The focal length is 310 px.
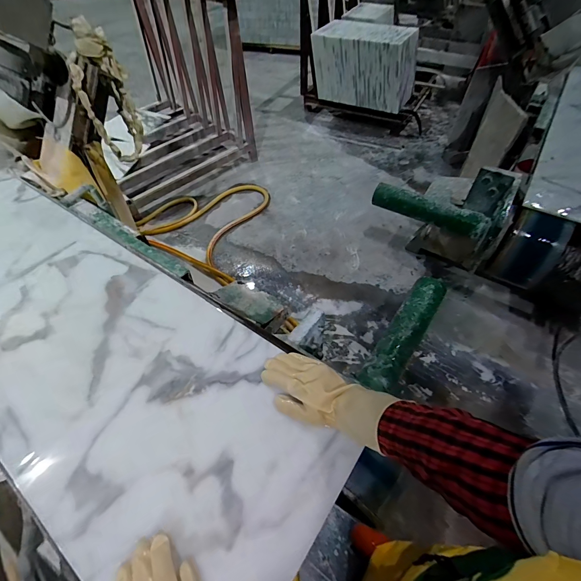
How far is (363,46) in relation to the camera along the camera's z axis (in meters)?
2.241

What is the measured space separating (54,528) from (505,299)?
6.109ft

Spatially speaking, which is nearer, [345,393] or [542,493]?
[542,493]

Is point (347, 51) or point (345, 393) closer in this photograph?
point (345, 393)

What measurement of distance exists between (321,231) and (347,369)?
37.10 inches

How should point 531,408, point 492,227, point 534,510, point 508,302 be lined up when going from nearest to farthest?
point 534,510
point 492,227
point 531,408
point 508,302

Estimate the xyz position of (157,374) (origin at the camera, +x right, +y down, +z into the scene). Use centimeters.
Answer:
(-26.8, 17.0, 63.5)

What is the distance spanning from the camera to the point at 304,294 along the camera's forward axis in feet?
5.577

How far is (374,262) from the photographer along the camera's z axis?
70.39 inches

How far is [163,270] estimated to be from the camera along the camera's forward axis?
31.52 inches

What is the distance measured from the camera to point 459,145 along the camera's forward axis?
2.381m

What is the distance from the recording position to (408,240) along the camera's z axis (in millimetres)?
1918

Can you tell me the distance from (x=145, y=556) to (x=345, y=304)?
1334 mm

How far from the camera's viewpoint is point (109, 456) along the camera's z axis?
0.547 m

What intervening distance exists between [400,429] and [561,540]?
0.609ft

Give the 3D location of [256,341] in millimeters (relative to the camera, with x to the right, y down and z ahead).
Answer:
(-73, 110, 672)

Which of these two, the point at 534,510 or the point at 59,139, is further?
the point at 59,139

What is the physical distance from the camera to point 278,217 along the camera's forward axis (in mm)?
2095

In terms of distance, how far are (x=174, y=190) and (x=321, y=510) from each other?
2.177 meters

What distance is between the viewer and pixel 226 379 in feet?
2.042

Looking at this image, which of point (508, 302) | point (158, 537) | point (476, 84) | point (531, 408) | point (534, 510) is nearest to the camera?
point (534, 510)

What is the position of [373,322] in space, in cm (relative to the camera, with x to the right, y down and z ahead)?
(42.2, 16.2, 158.4)

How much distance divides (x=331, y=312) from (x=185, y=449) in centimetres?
121.0
